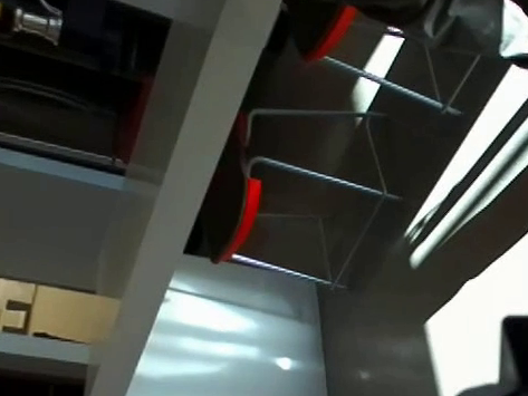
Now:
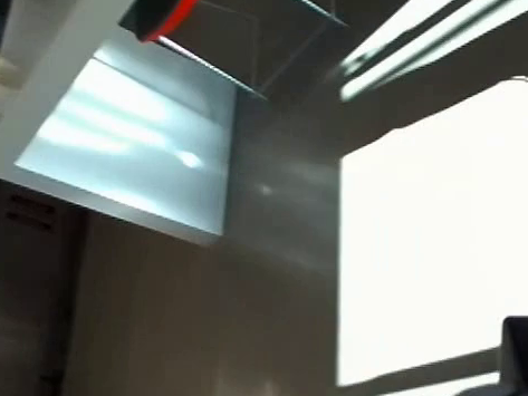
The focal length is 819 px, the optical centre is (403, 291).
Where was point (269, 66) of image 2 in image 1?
[339, 256]
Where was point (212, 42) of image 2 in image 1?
[284, 248]
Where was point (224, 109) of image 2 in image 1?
[309, 307]
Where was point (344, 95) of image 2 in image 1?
[413, 262]
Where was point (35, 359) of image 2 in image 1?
out of view
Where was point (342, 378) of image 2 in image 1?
out of view
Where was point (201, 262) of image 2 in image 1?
out of view
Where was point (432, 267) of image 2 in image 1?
out of view
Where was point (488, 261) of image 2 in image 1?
out of view
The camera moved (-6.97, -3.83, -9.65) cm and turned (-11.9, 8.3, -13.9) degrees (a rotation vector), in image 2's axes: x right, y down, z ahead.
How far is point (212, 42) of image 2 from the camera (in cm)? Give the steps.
Same point in image 1: (284, 248)
Lens distortion: small
Corrected for the turn = (284, 248) rotated by (11.9, -8.3, 13.9) degrees = (190, 25)
Parallax in x = 190 - 212 = -22 px
Pixels from centre = 190 - 403 = -213 px
Depth = (focal length · move right - pixels from centre · move ahead) / parallax = (819 · (-6.97) - (-213) · (-9.65)) / (-22) = (-5708.43 - 2055.45) / (-22) = -7763.88 / (-22) = 352.9 cm
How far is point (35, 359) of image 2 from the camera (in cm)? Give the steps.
Same point in image 1: out of view, so can't triangulate
Depth by eye ≈ 448.0 cm
